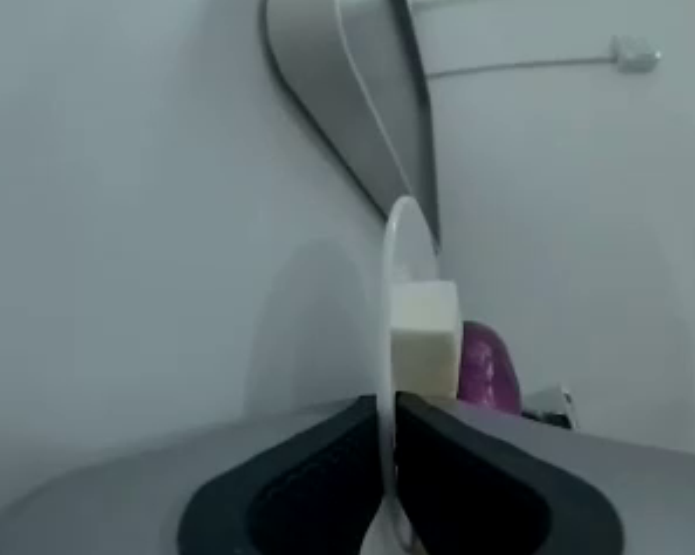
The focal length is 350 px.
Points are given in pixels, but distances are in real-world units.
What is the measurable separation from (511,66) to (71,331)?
851 millimetres

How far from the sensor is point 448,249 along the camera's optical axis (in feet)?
2.005

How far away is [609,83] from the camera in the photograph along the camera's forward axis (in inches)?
22.01

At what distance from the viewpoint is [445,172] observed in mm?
642

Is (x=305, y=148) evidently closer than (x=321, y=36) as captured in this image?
No

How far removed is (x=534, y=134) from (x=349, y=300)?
1.962ft

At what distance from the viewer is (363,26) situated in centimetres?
22.7

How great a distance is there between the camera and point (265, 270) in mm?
142

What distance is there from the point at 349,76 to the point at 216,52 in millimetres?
56

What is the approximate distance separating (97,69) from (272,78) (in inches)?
3.36

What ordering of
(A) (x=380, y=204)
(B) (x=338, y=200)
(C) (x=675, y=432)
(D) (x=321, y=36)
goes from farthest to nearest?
1. (C) (x=675, y=432)
2. (A) (x=380, y=204)
3. (B) (x=338, y=200)
4. (D) (x=321, y=36)

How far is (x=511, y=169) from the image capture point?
1.969 feet

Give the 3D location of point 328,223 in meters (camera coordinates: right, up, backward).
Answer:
(-0.011, 0.030, -0.194)

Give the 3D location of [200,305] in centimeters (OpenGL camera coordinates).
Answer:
(-4.7, -1.0, -10.9)

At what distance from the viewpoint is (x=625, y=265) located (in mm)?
496

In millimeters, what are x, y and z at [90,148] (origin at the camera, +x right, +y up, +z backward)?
(-61, 28, -70)

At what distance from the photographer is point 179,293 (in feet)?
0.331

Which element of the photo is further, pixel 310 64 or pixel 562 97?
pixel 562 97

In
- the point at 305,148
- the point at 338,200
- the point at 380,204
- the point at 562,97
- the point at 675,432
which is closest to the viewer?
the point at 305,148

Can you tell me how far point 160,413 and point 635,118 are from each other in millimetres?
836

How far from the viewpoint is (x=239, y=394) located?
0.418 feet

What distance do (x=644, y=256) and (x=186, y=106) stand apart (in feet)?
2.215
